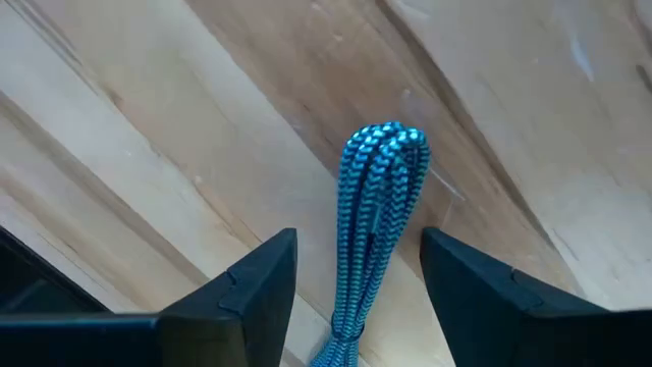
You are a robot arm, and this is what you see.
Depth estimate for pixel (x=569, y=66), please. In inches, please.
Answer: 3.1 in
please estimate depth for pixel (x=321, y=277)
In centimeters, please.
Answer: 14.7 cm
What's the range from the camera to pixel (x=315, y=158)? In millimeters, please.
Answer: 114 mm
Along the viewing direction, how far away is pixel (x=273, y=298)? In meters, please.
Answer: 0.076 m
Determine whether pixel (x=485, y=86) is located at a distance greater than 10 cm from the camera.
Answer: nope
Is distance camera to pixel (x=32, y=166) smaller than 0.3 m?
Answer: yep
